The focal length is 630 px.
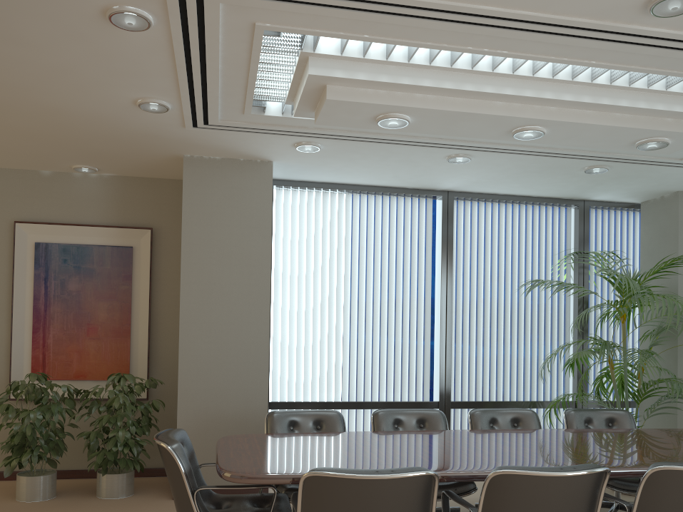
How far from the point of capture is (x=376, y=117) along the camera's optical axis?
4.13 metres

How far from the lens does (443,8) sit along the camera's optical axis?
3.14 m

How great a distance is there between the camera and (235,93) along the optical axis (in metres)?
4.28

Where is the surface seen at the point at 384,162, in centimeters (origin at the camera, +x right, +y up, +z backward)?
(39, 84, -584)

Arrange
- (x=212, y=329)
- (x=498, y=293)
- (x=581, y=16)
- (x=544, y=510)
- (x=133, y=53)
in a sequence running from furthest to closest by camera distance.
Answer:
(x=498, y=293) > (x=212, y=329) > (x=133, y=53) > (x=581, y=16) > (x=544, y=510)

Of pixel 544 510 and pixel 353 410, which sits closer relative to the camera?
pixel 544 510

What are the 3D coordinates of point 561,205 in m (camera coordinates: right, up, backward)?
(2.47, 0.57, -7.16)

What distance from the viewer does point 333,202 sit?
6.71m

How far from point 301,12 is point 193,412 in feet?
11.7

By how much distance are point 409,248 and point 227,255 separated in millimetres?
2101

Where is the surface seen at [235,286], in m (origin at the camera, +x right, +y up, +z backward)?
(-0.95, -0.27, -5.65)

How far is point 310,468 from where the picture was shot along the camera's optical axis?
3.23 meters

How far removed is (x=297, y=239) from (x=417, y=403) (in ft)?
7.03

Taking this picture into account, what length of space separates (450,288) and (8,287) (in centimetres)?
446

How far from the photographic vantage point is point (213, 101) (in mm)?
4388

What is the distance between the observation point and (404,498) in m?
2.75

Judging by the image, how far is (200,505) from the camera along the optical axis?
11.0 ft

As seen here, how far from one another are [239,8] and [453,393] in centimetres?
475

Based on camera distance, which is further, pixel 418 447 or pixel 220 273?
pixel 220 273

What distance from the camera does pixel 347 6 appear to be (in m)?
3.13

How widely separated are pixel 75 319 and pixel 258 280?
198 centimetres

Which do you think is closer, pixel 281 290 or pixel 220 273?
pixel 220 273

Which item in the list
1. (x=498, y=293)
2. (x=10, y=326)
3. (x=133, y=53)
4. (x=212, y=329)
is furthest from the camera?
(x=498, y=293)
